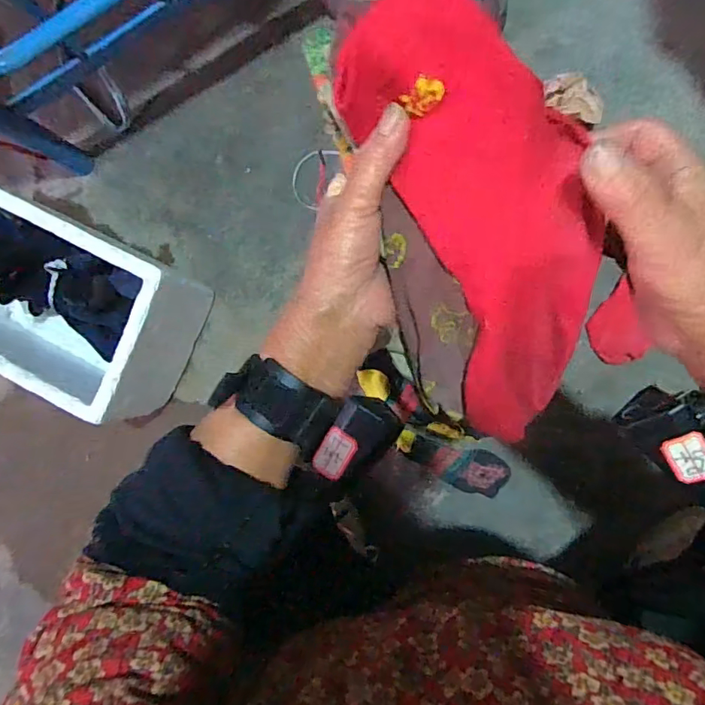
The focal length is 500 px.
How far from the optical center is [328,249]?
0.27 m

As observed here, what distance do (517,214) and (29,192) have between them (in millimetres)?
705

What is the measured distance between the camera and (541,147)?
0.844 ft

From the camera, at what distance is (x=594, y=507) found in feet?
1.99

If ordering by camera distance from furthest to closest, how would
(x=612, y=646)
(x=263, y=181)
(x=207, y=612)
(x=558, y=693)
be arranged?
(x=263, y=181), (x=207, y=612), (x=612, y=646), (x=558, y=693)

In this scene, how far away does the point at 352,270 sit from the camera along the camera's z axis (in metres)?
0.28

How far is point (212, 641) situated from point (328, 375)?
15.3cm

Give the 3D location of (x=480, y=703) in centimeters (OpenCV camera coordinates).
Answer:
(5.5, 15.0, 20.5)

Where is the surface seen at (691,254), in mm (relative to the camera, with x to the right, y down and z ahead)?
(147, -42, 222)

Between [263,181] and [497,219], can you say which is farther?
[263,181]

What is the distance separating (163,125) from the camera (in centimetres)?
69.3

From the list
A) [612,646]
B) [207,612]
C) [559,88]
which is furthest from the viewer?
[559,88]

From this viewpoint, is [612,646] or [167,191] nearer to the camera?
[612,646]

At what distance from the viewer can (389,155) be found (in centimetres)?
27.1

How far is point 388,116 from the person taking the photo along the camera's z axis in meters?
0.27

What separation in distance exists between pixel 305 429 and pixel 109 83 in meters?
0.61

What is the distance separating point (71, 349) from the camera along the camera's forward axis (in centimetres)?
66.7

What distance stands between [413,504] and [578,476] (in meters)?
0.20

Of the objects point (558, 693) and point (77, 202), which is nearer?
point (558, 693)

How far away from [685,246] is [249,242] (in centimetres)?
54.1

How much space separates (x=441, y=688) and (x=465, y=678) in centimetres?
1.2

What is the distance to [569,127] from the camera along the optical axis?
259 millimetres

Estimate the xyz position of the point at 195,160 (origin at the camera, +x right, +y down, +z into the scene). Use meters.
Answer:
(-0.208, -0.251, 0.674)
